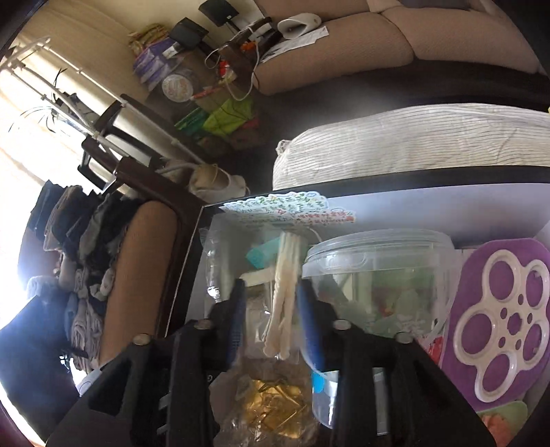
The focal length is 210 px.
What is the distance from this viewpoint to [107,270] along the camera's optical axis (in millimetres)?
527

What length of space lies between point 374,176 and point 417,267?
0.06 metres

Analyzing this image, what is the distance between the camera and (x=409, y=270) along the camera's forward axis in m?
0.08

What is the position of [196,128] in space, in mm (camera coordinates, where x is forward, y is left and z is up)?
(1167, 465, 626)

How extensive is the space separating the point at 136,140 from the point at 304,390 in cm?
142.5

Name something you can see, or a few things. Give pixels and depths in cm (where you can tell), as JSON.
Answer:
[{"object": "clear lidded tub", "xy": [378, 272]}, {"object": "handwritten sticker sheet", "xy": [289, 206], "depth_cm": 15.4}, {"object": "clear flower-shaped tray", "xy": [502, 320]}, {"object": "striped cushion", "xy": [413, 144], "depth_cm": 20.6}]

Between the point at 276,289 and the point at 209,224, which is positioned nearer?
the point at 276,289

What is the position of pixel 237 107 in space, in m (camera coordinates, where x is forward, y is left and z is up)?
(0.906, 0.163, 0.587)

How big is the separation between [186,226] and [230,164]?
0.67m

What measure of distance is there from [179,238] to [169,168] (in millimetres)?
450

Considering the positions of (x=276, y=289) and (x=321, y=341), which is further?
(x=276, y=289)

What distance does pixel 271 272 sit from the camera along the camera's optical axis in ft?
0.55

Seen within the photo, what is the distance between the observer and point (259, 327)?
160mm

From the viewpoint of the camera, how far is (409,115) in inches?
8.37

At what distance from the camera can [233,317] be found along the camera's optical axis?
0.09 metres

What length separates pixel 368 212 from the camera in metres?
0.13

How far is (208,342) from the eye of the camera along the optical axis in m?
0.07
